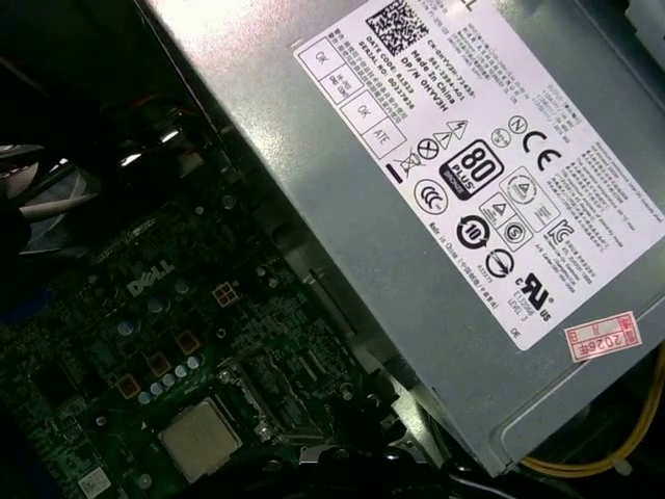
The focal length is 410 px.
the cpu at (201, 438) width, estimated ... 1.3 inches
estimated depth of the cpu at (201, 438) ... 8.2 inches
